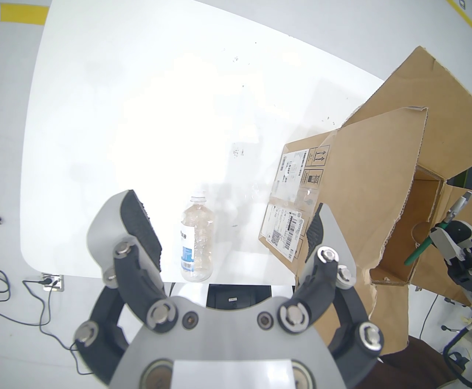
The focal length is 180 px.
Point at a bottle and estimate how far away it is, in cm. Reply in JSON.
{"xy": [197, 218], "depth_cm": 34.3}
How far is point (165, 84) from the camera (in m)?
0.337
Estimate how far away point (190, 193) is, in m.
0.378
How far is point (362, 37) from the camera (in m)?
0.563
